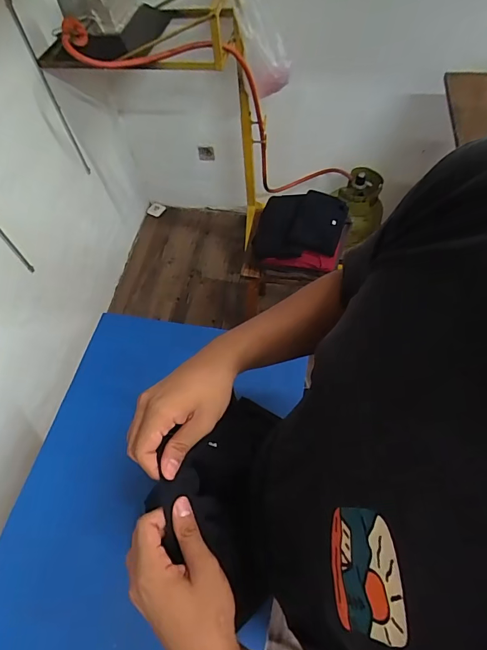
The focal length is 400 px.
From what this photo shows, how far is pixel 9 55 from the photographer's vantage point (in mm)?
1175

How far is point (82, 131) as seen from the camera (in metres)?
1.612

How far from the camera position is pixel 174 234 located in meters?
2.168

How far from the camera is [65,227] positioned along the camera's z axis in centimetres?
169.0

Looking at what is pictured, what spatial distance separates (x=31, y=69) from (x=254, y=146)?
77.2cm

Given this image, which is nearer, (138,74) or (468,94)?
(468,94)

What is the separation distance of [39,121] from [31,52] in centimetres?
19.7

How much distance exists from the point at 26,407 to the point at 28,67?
1.094 m

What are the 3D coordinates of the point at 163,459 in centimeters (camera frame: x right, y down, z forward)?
(-7.7, 12.9, 38.6)

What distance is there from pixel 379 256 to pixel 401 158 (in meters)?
1.693

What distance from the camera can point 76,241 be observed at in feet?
5.783

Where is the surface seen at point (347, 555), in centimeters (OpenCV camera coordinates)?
(7.5, 16.5, 28.8)

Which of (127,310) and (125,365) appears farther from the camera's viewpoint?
(127,310)

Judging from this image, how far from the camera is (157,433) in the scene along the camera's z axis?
0.386 metres

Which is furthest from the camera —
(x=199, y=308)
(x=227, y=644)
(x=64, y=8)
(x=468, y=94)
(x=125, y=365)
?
(x=199, y=308)

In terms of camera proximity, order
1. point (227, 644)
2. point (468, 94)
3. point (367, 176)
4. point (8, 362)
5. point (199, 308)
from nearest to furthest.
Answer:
1. point (227, 644)
2. point (468, 94)
3. point (8, 362)
4. point (367, 176)
5. point (199, 308)

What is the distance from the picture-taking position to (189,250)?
216.3cm

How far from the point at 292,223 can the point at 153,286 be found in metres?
0.867

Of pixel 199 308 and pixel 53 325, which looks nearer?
pixel 53 325

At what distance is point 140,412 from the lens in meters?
0.400

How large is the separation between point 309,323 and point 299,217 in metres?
0.862

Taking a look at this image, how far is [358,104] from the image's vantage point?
154.2 centimetres

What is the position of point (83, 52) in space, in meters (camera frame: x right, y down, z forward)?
(-0.453, -0.770, 1.132)
